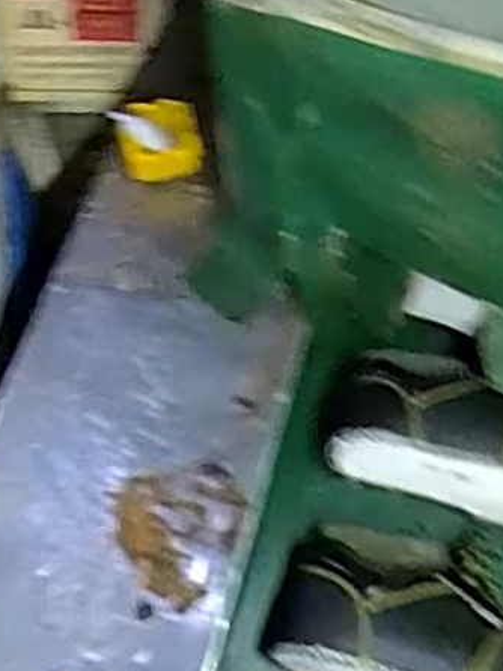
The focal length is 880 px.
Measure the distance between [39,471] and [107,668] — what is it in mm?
158

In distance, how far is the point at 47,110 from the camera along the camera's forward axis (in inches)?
37.88

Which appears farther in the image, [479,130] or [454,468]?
[454,468]

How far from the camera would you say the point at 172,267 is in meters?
0.784

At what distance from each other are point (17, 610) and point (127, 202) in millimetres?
348

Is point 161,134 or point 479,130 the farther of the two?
point 161,134

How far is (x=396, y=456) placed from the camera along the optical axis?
703 mm

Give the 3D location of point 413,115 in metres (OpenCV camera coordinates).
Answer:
(0.112, -0.154, 0.588)

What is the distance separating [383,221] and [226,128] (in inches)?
5.71

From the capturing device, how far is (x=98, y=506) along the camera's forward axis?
72.4 cm

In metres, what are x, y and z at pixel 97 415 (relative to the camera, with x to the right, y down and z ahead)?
(-0.125, 0.063, 0.748)

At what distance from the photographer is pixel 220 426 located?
740 mm

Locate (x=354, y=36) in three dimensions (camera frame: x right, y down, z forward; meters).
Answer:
(0.067, -0.196, 0.552)

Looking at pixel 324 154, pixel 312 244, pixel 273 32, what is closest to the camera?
pixel 273 32

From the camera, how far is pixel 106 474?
733 mm

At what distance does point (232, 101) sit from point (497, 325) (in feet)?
0.971

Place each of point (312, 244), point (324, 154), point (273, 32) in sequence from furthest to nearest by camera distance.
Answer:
point (312, 244)
point (324, 154)
point (273, 32)

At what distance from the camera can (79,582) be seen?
70.3cm

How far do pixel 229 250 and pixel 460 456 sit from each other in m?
0.263

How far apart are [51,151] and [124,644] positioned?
0.583m

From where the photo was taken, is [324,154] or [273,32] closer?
[273,32]

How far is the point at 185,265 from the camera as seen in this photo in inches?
30.75

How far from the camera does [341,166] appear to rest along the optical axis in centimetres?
65.1
